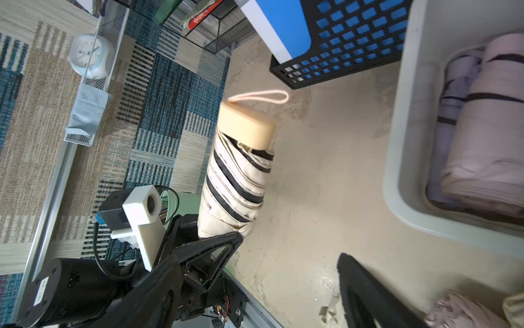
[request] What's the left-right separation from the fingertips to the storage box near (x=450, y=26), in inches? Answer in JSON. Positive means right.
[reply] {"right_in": 7.8}
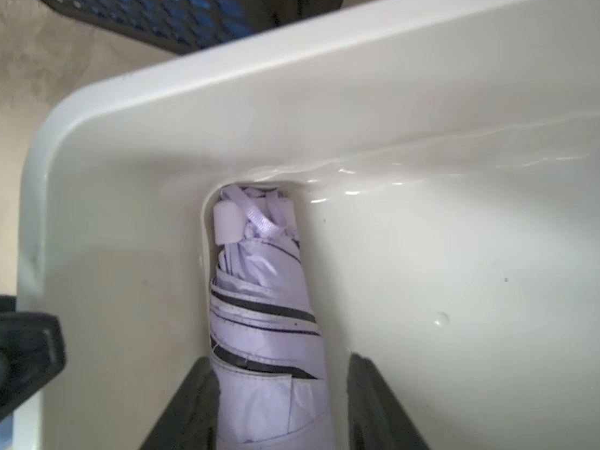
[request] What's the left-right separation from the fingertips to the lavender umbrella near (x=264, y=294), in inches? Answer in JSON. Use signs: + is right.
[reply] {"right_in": -0.4}
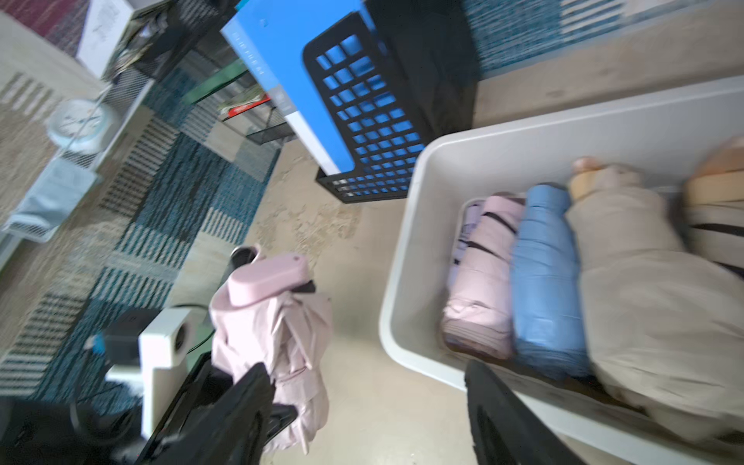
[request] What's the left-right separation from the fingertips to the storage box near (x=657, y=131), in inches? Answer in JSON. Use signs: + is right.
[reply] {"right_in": 8.5}
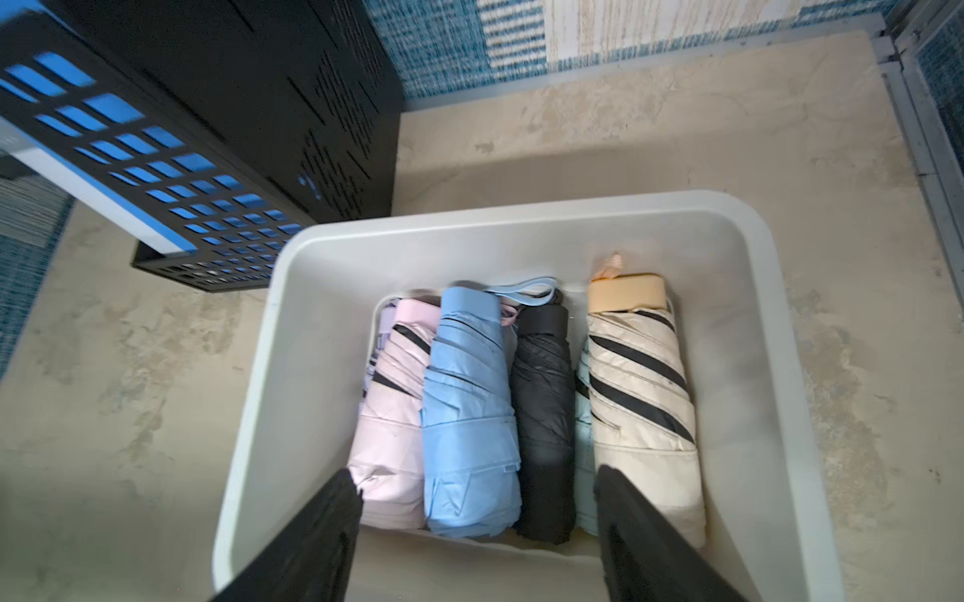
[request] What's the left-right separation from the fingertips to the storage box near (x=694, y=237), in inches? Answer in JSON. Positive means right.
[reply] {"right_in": 4.9}
